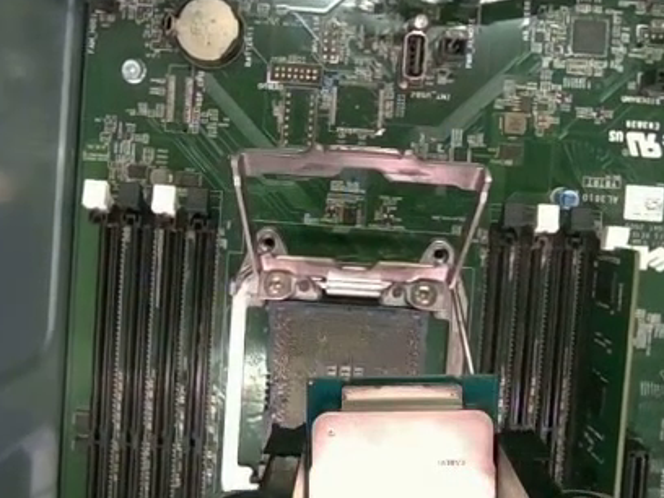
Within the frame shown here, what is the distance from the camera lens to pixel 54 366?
0.699 ft

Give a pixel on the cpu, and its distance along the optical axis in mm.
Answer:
(402, 484), 145 mm

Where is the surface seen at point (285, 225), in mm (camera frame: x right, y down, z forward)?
(-15, -8, 211)

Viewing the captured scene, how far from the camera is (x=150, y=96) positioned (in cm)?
20.9

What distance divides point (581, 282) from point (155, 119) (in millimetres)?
147

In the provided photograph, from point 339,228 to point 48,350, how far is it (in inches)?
3.90

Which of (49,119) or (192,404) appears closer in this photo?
(49,119)

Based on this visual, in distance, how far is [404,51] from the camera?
0.635 feet

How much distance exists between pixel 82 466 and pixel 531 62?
0.198 metres

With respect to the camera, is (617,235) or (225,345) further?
(225,345)

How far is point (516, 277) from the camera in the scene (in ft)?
0.681

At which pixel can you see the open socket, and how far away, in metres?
(349, 339), 0.210 metres

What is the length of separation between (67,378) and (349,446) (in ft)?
0.375

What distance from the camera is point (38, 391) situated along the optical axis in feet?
0.672

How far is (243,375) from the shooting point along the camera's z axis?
214 mm

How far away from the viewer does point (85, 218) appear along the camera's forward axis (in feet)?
0.695

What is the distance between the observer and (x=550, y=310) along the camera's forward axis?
206 mm

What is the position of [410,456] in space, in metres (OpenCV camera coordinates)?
(0.018, 0.046, 0.145)
